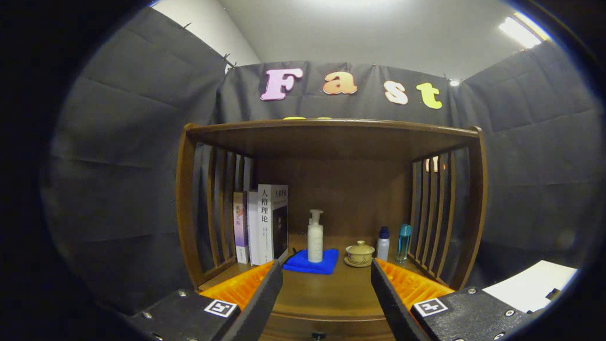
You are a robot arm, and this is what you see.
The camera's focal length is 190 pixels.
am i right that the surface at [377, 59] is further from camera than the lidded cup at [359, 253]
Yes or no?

Yes.

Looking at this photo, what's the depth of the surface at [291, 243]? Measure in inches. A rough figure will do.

Roughly 24 in.

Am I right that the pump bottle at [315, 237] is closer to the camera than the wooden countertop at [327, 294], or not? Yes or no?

No.

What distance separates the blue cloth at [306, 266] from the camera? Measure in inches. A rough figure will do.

Roughly 18 in.

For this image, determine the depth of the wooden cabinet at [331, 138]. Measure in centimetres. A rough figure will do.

Roughly 34 cm.

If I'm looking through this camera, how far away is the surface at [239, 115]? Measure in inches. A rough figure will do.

Roughly 44 in.

